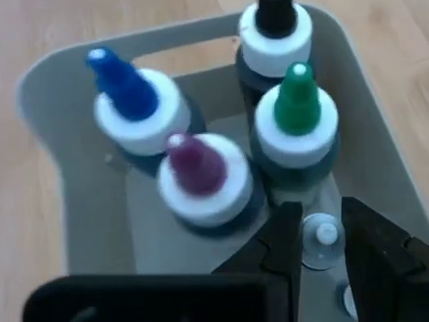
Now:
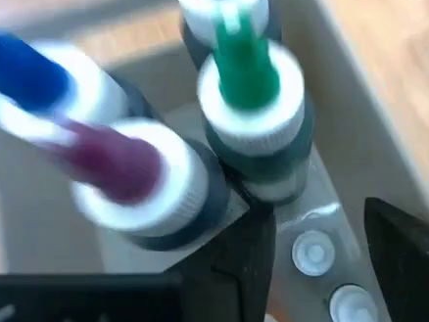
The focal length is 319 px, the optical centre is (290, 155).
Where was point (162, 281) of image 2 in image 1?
on the gripper
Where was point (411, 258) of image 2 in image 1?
on the gripper
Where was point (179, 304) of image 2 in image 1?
on the gripper
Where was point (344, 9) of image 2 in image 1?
[359, 46]
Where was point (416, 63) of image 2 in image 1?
[420, 97]
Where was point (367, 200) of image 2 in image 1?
on the gripper
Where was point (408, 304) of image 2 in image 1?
on the gripper
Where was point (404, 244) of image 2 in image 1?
on the gripper
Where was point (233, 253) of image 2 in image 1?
on the gripper
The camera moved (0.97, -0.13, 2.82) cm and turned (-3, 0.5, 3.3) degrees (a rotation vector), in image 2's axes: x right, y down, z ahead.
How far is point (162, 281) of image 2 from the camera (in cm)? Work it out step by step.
Same point in image 1: it moves with the camera, so can't triangulate
Estimated depth ≈ 3.5 cm
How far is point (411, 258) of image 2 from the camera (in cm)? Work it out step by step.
Same point in image 1: it moves with the camera, so can't triangulate
Estimated depth ≈ 7.2 cm
